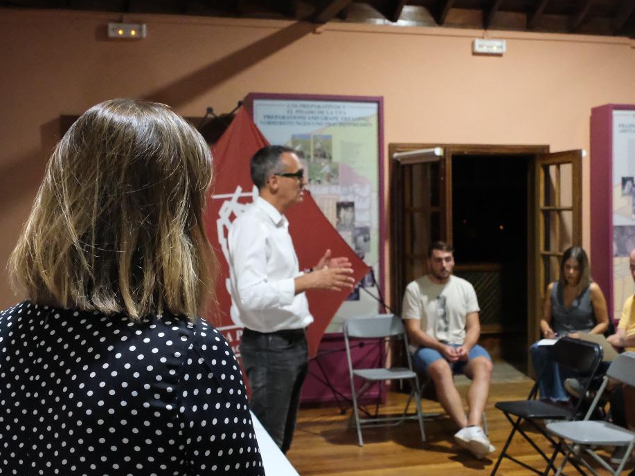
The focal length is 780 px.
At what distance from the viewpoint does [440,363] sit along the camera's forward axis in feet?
18.0

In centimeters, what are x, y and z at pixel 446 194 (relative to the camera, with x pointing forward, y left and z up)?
(660, -109, 37)

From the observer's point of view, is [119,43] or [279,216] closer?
[279,216]

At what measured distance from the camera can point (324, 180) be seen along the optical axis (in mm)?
6665

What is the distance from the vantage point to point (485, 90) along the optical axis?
23.4 feet

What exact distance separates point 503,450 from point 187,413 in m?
3.96

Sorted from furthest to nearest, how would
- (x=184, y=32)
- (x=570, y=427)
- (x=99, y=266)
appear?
(x=184, y=32) > (x=570, y=427) > (x=99, y=266)

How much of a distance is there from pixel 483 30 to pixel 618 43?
1.40 metres

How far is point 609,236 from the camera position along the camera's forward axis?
7046 millimetres

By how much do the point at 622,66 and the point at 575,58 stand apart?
0.51m

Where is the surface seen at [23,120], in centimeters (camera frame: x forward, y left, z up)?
(627, 233, 94)

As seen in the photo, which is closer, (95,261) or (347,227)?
(95,261)

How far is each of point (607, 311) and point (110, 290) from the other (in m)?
6.02

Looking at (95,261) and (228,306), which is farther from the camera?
(228,306)

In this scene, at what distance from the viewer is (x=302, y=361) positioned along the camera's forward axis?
11.4 feet

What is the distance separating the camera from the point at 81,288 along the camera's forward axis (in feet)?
3.23

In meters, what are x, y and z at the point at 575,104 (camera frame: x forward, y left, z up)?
(7.33, -2.43, 1.26)

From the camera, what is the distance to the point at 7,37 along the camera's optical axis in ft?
20.5

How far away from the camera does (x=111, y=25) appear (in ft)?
20.9

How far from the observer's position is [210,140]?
6.59m

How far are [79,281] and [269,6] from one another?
20.1 ft

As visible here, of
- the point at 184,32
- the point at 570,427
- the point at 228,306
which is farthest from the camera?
the point at 184,32

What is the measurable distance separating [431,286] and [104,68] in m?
3.19
